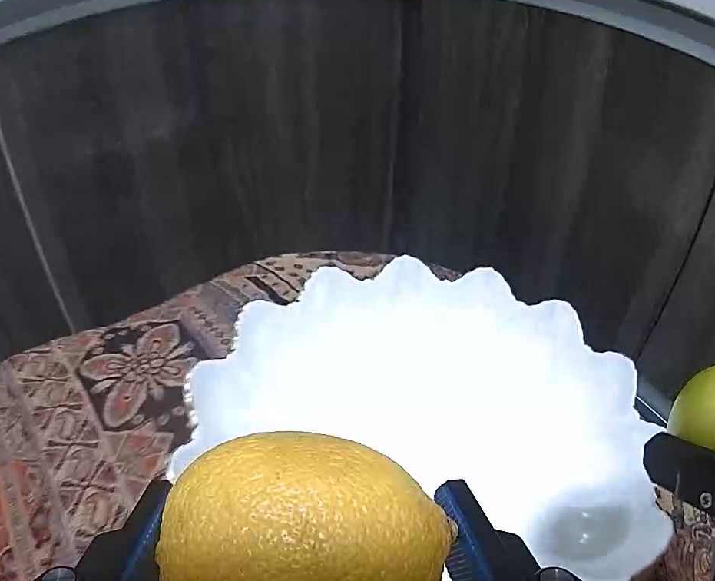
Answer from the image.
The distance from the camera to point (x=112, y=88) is 0.35 meters.
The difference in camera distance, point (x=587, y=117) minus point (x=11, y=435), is 0.10 meters.
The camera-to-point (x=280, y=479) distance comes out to 0.08 meters.
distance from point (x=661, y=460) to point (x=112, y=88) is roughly 0.46 meters
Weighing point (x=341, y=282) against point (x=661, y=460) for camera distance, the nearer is point (x=661, y=460).
